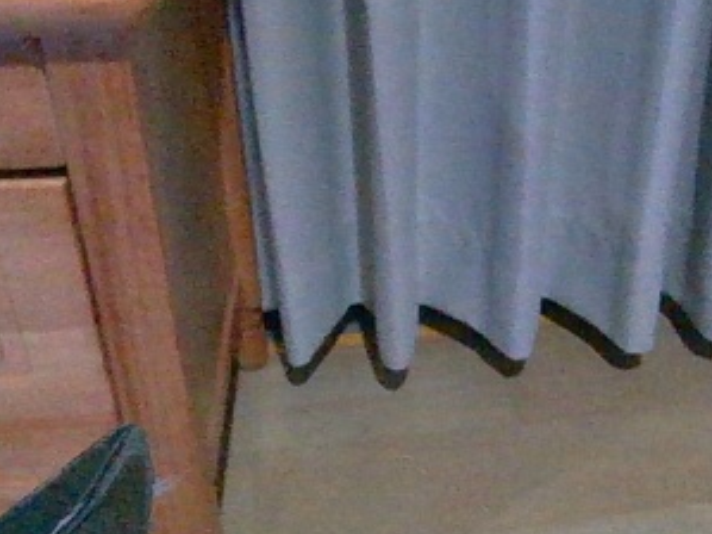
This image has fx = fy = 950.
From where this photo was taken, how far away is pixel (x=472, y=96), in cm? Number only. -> 82.7
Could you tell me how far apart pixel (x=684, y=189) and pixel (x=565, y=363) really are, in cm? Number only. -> 23.0
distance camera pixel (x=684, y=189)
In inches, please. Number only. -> 34.9
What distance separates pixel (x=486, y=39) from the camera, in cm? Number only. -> 79.9
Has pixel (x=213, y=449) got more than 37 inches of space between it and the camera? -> no
